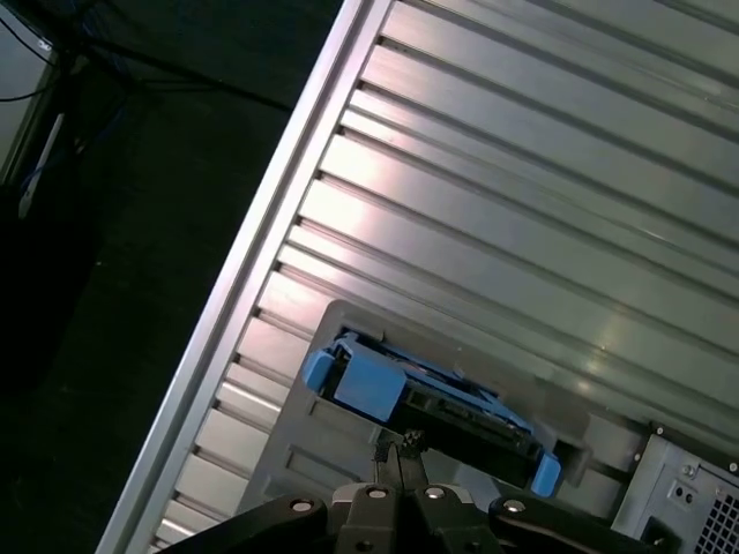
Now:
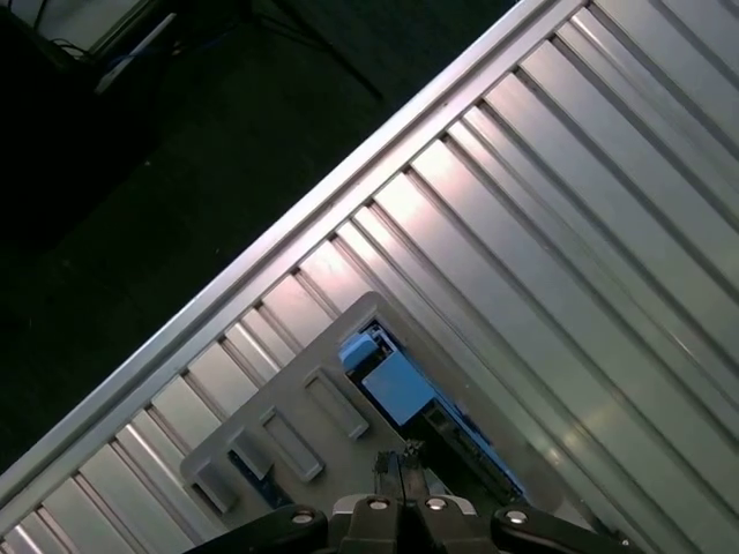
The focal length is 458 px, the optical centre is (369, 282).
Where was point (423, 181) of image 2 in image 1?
[341, 180]
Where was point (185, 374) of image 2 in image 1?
[197, 451]
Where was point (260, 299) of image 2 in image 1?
[236, 351]
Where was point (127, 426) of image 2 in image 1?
[163, 521]
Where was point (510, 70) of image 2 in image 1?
[375, 43]
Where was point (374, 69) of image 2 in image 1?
[272, 87]
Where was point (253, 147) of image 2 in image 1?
[191, 206]
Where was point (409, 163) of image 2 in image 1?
[318, 168]
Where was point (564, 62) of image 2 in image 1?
[421, 15]
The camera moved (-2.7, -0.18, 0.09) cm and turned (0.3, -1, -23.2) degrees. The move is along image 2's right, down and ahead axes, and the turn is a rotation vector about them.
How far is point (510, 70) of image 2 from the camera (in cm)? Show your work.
Match in image 1: (375, 43)
Lens distortion: small
With the camera's turn undone = (375, 43) rotated by (-0.3, 1, 23.2) degrees = (476, 69)
Parallax in x = 476 - 510 = -34 px
Pixels from centre = 476 - 369 = 107 px
Depth = (focal length * move right - pixels from centre * move ahead) / parallax = (458 * (-2.7) - 107 * 0.09) / (-34) = (-1236.6 - 9.63) / (-34) = -1246.23 / (-34) = 36.7 cm
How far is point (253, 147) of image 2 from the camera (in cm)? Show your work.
Match in image 1: (191, 206)
Lens distortion: small
With the camera's turn undone = (191, 206) rotated by (-0.3, 1, 23.2) degrees = (244, 147)
Parallax in x = 244 - 253 = -9 px, too small to triangulate
Depth: about 120.3 cm
